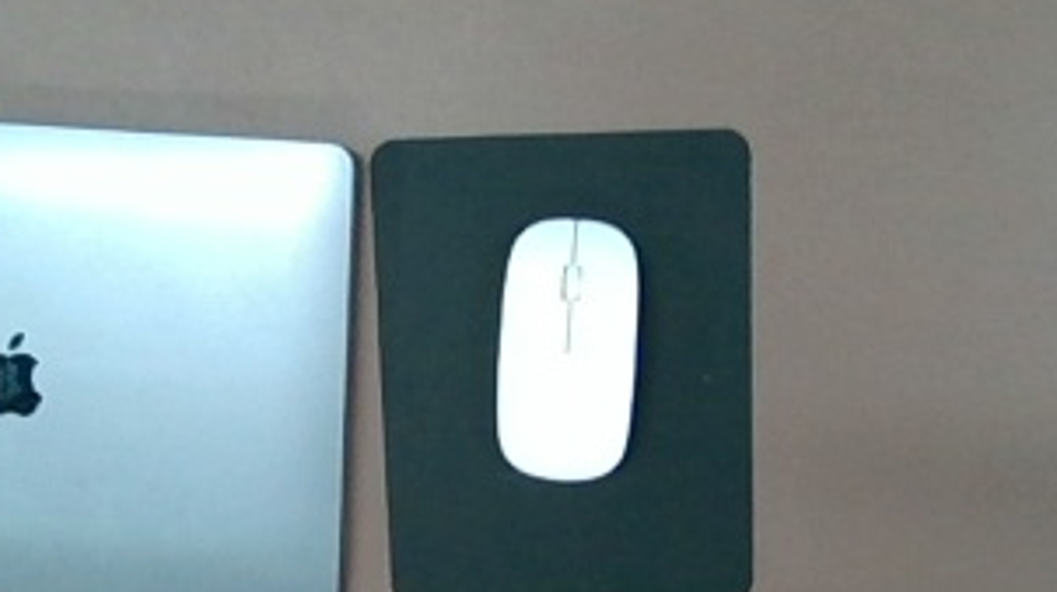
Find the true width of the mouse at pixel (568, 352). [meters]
0.059
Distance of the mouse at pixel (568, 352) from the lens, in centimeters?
58.4
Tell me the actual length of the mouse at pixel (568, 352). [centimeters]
11.3
